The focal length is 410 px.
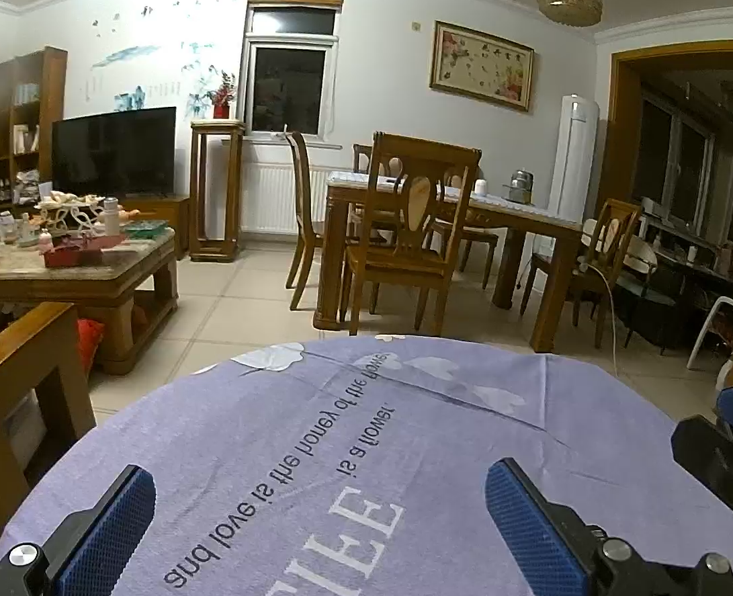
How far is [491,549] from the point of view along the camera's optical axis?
19.1 cm

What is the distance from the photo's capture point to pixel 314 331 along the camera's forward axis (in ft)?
6.811

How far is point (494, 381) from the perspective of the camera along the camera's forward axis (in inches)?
14.31

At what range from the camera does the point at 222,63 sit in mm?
2921

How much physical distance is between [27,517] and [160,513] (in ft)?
0.257

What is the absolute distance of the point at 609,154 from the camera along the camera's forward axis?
328.7cm

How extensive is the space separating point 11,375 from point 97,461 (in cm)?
57.6

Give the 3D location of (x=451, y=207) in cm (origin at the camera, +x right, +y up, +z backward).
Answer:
(36.5, 39.0, -174.1)

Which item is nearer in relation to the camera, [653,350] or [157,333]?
[157,333]

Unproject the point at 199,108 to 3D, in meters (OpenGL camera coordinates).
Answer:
(-1.326, 1.625, -3.020)

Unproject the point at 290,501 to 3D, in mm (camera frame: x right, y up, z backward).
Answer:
(-41, -112, -207)

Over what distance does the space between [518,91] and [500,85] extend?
176mm

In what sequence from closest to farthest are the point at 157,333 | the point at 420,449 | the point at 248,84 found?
1. the point at 420,449
2. the point at 157,333
3. the point at 248,84

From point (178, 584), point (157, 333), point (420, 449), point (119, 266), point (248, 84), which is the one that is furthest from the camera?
point (248, 84)

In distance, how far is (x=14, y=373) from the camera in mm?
542

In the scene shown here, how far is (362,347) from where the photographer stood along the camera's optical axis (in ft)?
1.256

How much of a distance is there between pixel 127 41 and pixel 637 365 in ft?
15.270

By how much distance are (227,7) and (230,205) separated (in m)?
1.807

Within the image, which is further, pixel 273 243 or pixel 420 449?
pixel 273 243

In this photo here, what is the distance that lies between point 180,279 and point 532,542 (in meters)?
2.769

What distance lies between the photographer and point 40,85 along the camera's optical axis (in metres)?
2.391

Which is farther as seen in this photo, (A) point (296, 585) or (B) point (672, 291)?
(B) point (672, 291)

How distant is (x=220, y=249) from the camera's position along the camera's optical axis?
3068mm
